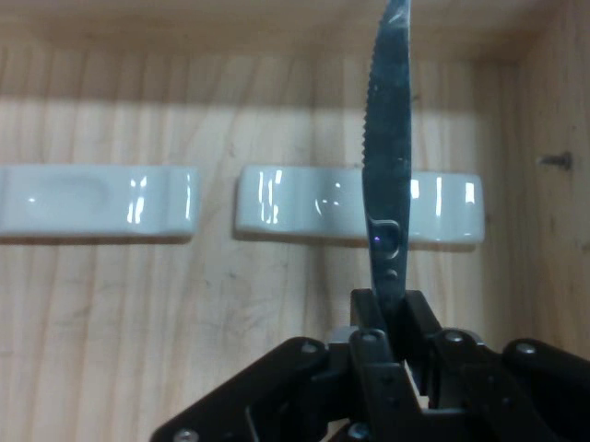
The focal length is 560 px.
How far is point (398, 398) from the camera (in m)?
0.105
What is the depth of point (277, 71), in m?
0.292
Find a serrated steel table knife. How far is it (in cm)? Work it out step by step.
Location: (390, 156)
Edges: (363, 163), (410, 163)
Apparent size = 410 − 363 = 47 px
Real size ≈ 1.4 cm
Depth = focal length × real size / apparent size = 560 × 1.4 / 47 = 16.7 cm
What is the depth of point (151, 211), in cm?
26.3
